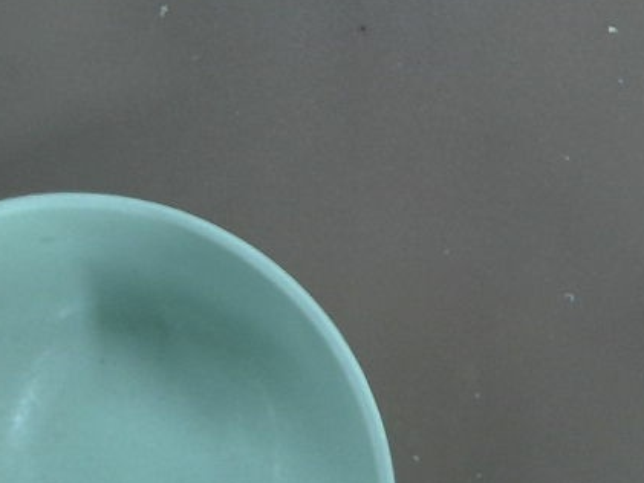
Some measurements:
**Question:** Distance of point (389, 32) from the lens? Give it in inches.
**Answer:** Looks like 8.1in.

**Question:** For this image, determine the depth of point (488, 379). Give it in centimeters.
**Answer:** It's 20.4cm away.

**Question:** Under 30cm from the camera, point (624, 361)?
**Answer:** yep

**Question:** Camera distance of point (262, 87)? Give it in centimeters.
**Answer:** 20.8cm.

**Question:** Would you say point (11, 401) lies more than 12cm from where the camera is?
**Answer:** yep

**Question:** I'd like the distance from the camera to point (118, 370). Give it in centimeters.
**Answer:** 20.3cm, roughly.

